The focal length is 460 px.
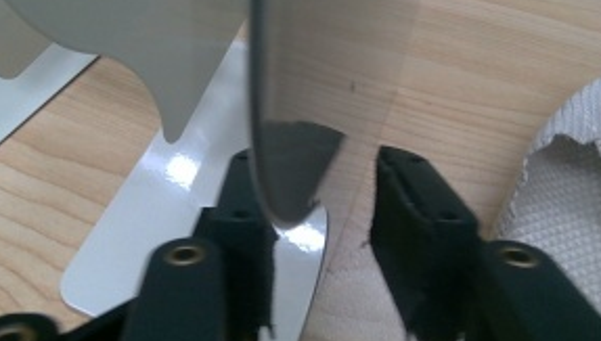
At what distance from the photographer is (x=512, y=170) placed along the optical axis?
0.18 m

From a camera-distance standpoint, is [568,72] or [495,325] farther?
[568,72]

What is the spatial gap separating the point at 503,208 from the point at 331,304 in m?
0.07

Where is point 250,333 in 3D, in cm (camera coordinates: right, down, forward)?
(-0.9, 2.9, 8.1)

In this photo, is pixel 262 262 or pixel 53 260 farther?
pixel 53 260

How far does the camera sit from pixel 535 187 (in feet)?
0.58

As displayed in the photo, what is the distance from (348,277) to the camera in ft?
0.53

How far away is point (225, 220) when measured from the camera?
0.08m

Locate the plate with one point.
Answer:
[327, 44]

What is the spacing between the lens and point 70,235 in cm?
17.0

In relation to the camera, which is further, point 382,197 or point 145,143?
point 145,143

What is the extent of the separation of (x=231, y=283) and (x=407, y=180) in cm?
3.9

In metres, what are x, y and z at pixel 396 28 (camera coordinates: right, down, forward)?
(0.048, -0.071, 0.227)

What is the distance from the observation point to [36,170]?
0.19 m

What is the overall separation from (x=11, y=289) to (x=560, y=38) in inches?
10.30

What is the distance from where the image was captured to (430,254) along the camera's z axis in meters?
0.08

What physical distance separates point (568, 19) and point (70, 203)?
0.25m

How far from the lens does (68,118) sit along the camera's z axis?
201 millimetres
